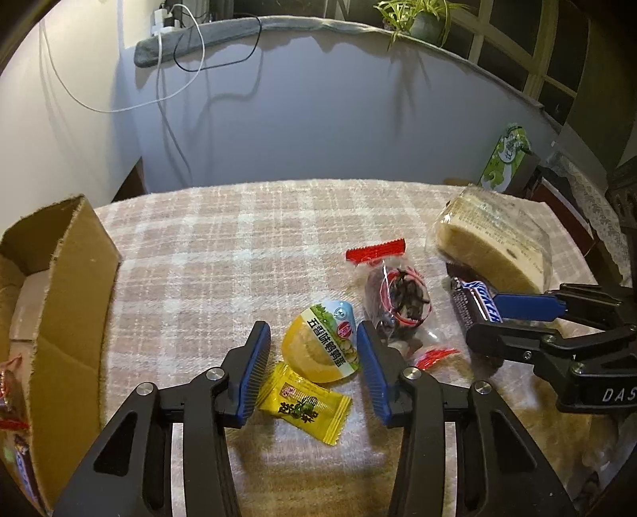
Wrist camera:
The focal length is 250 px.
camera to the point at (419, 110) distance pls
Measure in centimeters. -> Around 53.8 cm
Please verify whether the lens is less than 40 cm from the point at (263, 142). -> No
The point at (384, 304) is how far from the camera? Measure in centimeters. -> Around 12.1 cm
I'm checking: the point at (164, 154) further than 100 cm from the camera? -> No
